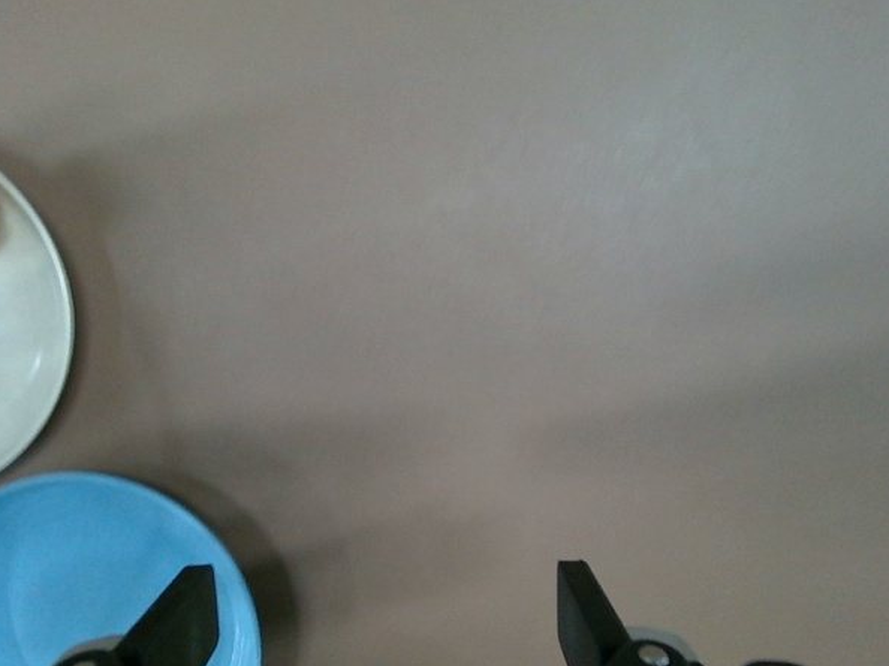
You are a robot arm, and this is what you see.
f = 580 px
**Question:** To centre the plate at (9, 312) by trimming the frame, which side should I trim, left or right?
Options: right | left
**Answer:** right

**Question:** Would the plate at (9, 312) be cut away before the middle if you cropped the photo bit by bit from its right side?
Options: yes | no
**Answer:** no

